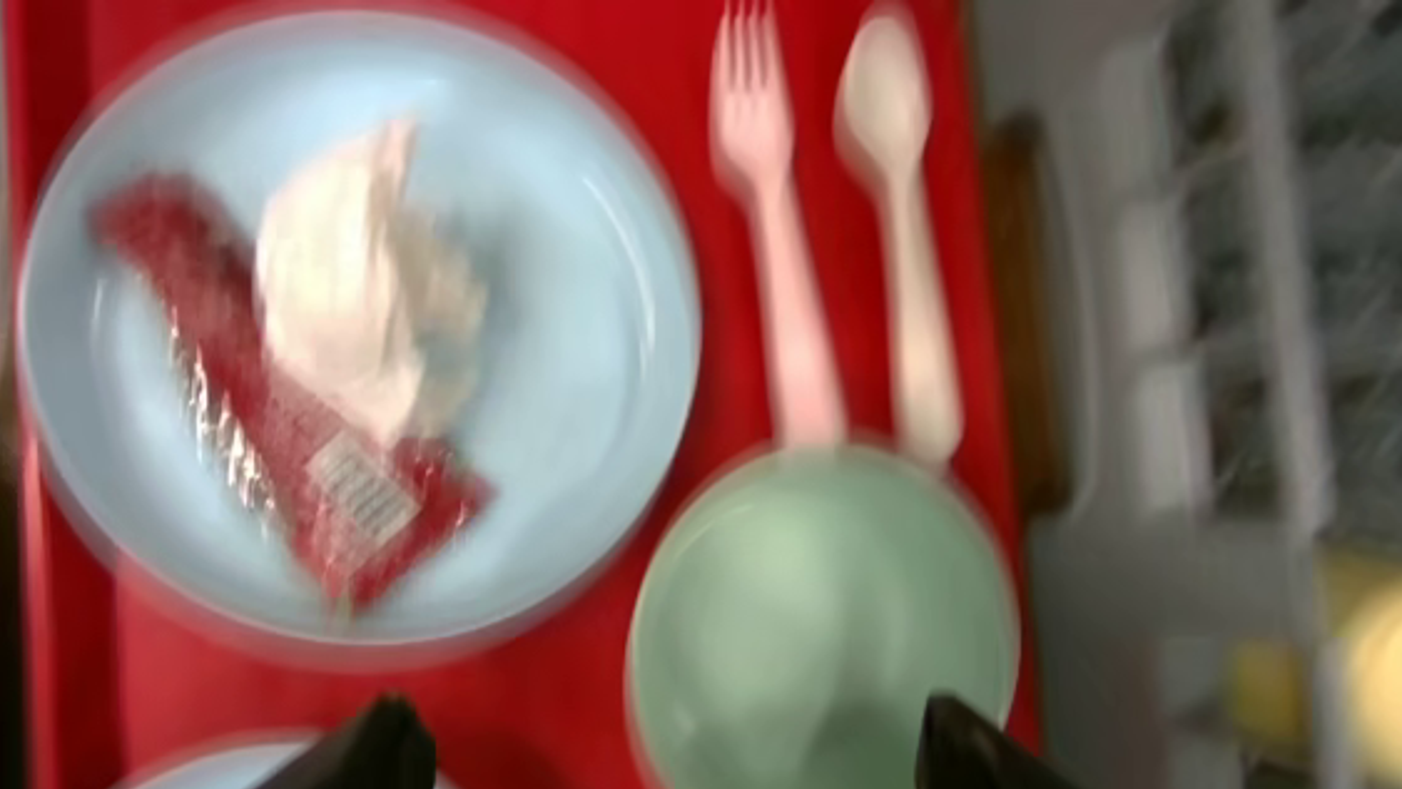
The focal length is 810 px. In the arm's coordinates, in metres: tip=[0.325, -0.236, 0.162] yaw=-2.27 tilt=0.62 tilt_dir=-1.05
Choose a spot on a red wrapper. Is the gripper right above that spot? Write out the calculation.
Red wrapper: at (372, 506)
Going straight down, the gripper lands at: (546, 618)
Offset right in the picture ≈ -0.053 m
Offset up in the picture ≈ 0.034 m
Picture right, in the arm's axes = (cos(yaw), sin(yaw)) = (cos(-2.27), sin(-2.27)) = (-0.644, -0.765)
Picture up, in the arm's axes = (-sin(yaw), cos(yaw)) = (0.765, -0.644)
Move = offset right × picture right + offset up × picture up = -0.053 × (-0.644, -0.765) + 0.034 × (0.765, -0.644) = (0.060, 0.019) m
New position = tip + move = (0.325, -0.236) + (0.060, 0.019) = (0.385, -0.217) m
Distance to move = √(0.060² + 0.019²) = 0.063 m
Lined up (within 0.02 m)? 0.063 ≥ 0.02, so no
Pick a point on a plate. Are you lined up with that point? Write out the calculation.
Plate: at (534, 175)
Going straight down, the gripper lands at: (546, 618)
Offset right in the picture ≈ -0.010 m
Offset up in the picture ≈ 0.142 m
Picture right, in the arm's axes = (cos(yaw), sin(yaw)) = (cos(-2.27), sin(-2.27)) = (-0.644, -0.765)
Picture up, in the arm's axes = (-sin(yaw), cos(yaw)) = (0.765, -0.644)
Move = offset right × picture right + offset up × picture up = -0.010 × (-0.644, -0.765) + 0.142 × (0.765, -0.644) = (0.115, -0.084) m
New position = tip + move = (0.325, -0.236) + (0.115, -0.084) = (0.440, -0.320) m
Distance to move = √(0.115² + (-0.084)²) = 0.142 m
Lined up (within 0.02 m)? 0.142 ≥ 0.02, so no
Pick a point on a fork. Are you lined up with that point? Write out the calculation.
Fork: at (750, 108)
Going straight down, the gripper lands at: (546, 618)
Offset right in the picture ≈ 0.063 m
Offset up in the picture ≈ 0.175 m
Picture right, in the arm's axes = (cos(yaw), sin(yaw)) = (cos(-2.27), sin(-2.27)) = (-0.644, -0.765)
Picture up, in the arm's axes = (-sin(yaw), cos(yaw)) = (0.765, -0.644)
Move = offset right × picture right + offset up × picture up = 0.063 × (-0.644, -0.765) + 0.175 × (0.765, -0.644) = (0.093, -0.161) m
New position = tip + move = (0.325, -0.236) + (0.093, -0.161) = (0.418, -0.397) m
Distance to move = √(0.093² + (-0.161)²) = 0.186 m
Lined up (within 0.02 m)? 0.186 ≥ 0.02, so no
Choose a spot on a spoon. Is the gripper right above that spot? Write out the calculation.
Spoon: at (882, 100)
Going straight down, the gripper lands at: (546, 618)
Offset right in the picture ≈ 0.113 m
Offset up in the picture ≈ 0.185 m
Picture right, in the arm's axes = (cos(yaw), sin(yaw)) = (cos(-2.27), sin(-2.27)) = (-0.644, -0.765)
Picture up, in the arm's axes = (-sin(yaw), cos(yaw)) = (0.765, -0.644)
Move = offset right × picture right + offset up × picture up = 0.113 × (-0.644, -0.765) + 0.185 × (0.765, -0.644) = (0.069, -0.206) m
New position = tip + move = (0.325, -0.236) + (0.069, -0.206) = (0.394, -0.442) m
Distance to move = √(0.069² + (-0.206)²) = 0.217 m
Lined up (within 0.02 m)? 0.217 ≥ 0.02, so no
